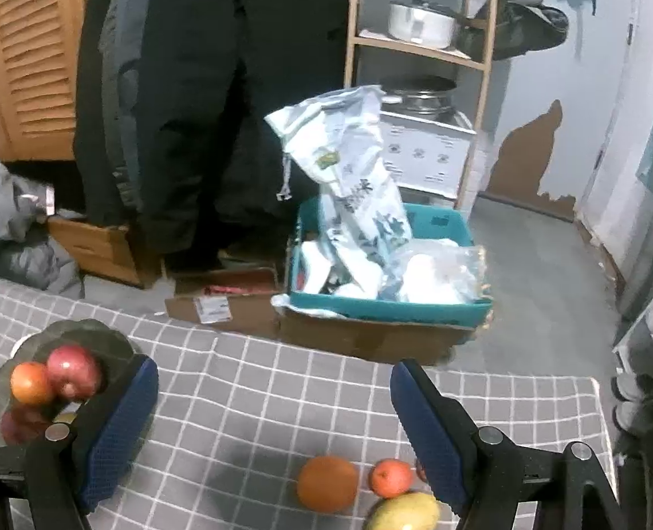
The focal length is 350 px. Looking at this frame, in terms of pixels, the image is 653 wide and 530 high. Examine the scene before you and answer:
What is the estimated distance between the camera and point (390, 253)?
1.987ft

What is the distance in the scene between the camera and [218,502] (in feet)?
0.940

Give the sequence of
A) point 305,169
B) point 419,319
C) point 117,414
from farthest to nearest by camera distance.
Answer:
1. point 419,319
2. point 305,169
3. point 117,414

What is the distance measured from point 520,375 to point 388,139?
1.675 feet

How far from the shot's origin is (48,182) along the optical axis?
0.834 meters

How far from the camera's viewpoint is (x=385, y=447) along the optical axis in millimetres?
368

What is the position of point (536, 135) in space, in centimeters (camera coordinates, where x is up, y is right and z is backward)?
(59.0, 99.7, -135.6)

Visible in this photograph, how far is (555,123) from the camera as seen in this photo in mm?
1294

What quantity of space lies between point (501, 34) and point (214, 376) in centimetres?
86.0

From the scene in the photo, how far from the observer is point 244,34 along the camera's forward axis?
0.472 m

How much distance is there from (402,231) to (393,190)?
81mm

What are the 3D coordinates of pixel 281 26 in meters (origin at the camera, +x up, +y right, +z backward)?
(0.398, -0.060, -0.488)

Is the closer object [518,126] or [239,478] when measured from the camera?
[239,478]

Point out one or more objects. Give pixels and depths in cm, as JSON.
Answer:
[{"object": "tangerine", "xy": [392, 477], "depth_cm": 31.0}, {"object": "orange", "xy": [31, 383], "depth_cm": 29.7}, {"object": "mango", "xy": [402, 523], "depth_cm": 26.1}]

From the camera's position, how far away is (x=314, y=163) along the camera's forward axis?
0.514 meters

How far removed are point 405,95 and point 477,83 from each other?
313 millimetres

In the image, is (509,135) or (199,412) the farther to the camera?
(509,135)

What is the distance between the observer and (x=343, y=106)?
0.542m
